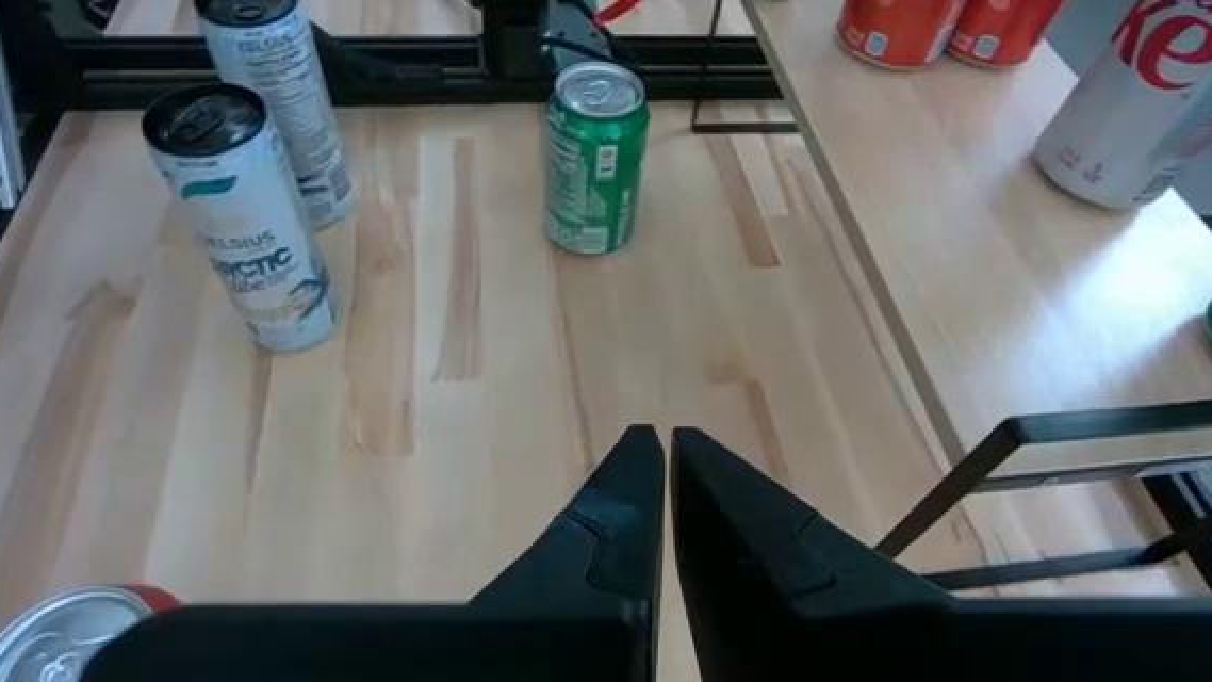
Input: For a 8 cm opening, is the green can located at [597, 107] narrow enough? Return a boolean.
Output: true
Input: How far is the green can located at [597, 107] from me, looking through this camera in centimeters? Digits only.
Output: 41.0
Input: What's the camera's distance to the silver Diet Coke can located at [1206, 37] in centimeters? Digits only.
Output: 28.2
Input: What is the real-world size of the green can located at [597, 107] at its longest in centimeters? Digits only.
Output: 12.6
